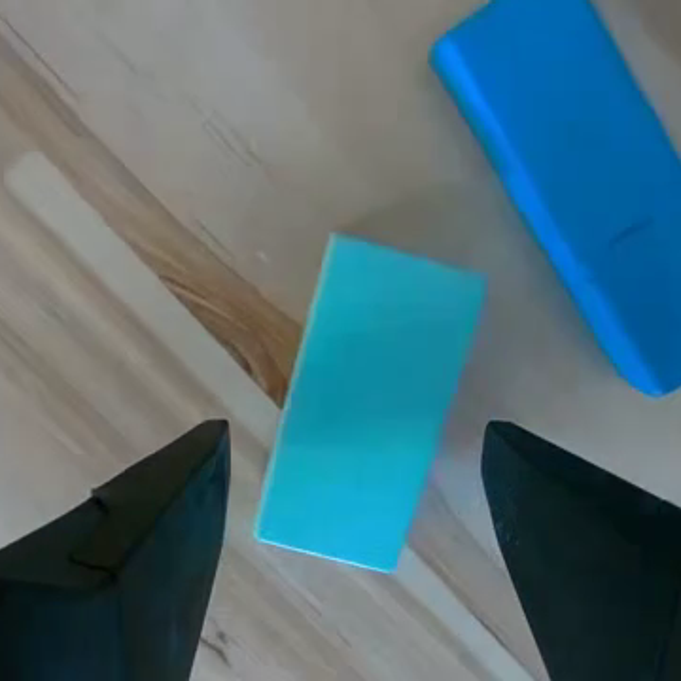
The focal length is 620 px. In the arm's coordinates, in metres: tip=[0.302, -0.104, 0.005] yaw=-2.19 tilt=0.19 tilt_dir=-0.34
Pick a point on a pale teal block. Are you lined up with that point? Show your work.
Pale teal block: at (373, 400)
Spot straight below the gripper: (367, 450)
Offset right in the image ≈ 0.001 m
Offset up in the image ≈ 0.009 m
Image right, in the arm's axes = (cos(yaw), sin(yaw)) = (cos(-2.19), sin(-2.19)) = (-0.580, -0.814)
Image up, in the arm's axes = (-sin(yaw), cos(yaw)) = (0.814, -0.580)
Move = offset right × image right + offset up × image up = 0.001 × (-0.580, -0.814) + 0.009 × (0.814, -0.580) = (0.007, -0.006) m
New position = tip + move = (0.302, -0.104) + (0.007, -0.006) = (0.309, -0.110) m
Length of the move = √(0.007² + (-0.006)²) = 0.009 m
Lined up (within 0.02 m)? 0.009 < 0.02, so yes
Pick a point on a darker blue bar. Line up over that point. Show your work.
Darker blue bar: at (596, 192)
Spot straight below the gripper: (367, 450)
Offset right in the image ≈ 0.039 m
Offset up in the image ≈ 0.045 m
Image right, in the arm's axes = (cos(yaw), sin(yaw)) = (cos(-2.19), sin(-2.19)) = (-0.580, -0.814)
Image up, in the arm's axes = (-sin(yaw), cos(yaw)) = (0.814, -0.580)
Move = offset right × image right + offset up × image up = 0.039 × (-0.580, -0.814) + 0.045 × (0.814, -0.580) = (0.014, -0.058) m
New position = tip + move = (0.302, -0.104) + (0.014, -0.058) = (0.316, -0.162) m
Length of the move = √(0.014² + (-0.058)²) = 0.060 m
Lined up already (within 0.02 m)? 0.060 ≥ 0.02, so no
